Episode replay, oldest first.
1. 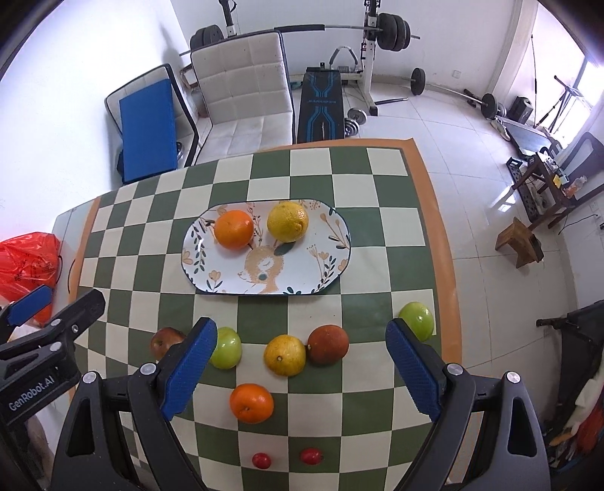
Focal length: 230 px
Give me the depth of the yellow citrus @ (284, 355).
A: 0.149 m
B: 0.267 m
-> B: 0.267 m
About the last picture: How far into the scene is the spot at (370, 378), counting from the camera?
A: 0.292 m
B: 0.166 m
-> A: 0.292 m
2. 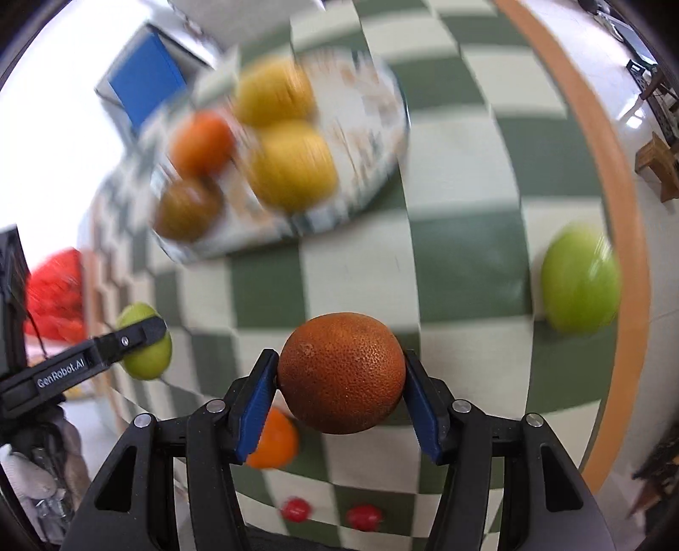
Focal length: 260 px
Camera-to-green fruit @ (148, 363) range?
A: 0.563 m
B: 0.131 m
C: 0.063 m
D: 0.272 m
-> B: 0.131 m
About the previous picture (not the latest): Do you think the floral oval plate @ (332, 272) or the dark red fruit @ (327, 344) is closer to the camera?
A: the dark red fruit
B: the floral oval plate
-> A: the dark red fruit
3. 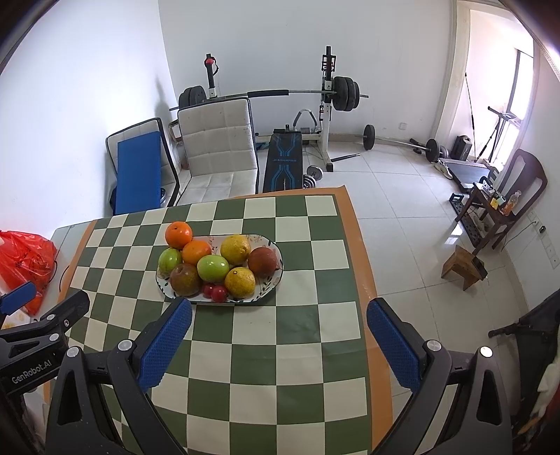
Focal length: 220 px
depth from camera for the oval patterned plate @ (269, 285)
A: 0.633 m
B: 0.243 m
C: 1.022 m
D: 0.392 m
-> D: 0.392 m
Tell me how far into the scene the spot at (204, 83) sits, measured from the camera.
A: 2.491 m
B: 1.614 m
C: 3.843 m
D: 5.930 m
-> B: 1.614 m
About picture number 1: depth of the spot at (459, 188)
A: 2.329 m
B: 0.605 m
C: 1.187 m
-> C: 1.187 m
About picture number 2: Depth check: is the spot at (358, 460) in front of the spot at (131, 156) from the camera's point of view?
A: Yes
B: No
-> A: Yes
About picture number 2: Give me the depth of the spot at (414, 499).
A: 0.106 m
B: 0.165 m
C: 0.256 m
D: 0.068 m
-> B: 0.165 m
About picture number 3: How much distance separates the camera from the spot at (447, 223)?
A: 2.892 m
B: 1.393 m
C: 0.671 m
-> B: 1.393 m
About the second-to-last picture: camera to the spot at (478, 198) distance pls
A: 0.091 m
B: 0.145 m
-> B: 0.145 m
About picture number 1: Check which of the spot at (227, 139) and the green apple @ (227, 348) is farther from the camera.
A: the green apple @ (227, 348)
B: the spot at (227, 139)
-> B: the spot at (227, 139)
